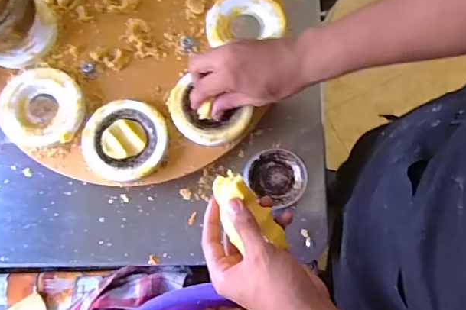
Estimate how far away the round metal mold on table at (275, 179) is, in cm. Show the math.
Edge pixels: (256, 155), (298, 201)
Actual size ≈ 8.2 cm
Size in the image = sqrt((298 - 256)^2 + (201 - 155)^2) = 62 px
Focal length ≈ 440 px
Depth = focal length * actual size / size in the image = 440 * 8.2 / 62 = 58.2 cm
